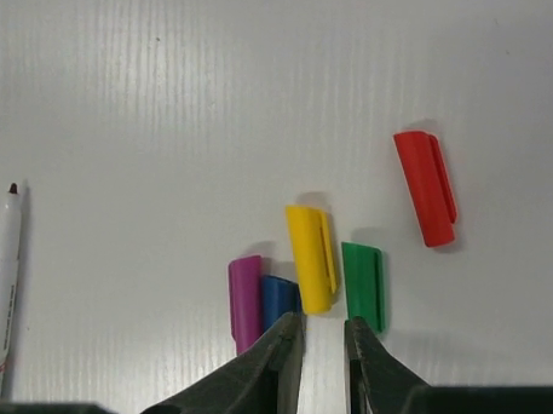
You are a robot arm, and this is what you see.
Judging by the photo, are the gripper fingertips left of the red cap seen at (x=419, y=149) or right of it?
Answer:
left
Determine if the red cap seen at (x=419, y=149) sits right or left of the yellow cap seen at (x=309, y=224) in the picture.
Answer:
right
In the image, going from the red cap seen at (x=419, y=149) to the yellow cap seen at (x=309, y=224), is the direction up or down?
Answer:
down
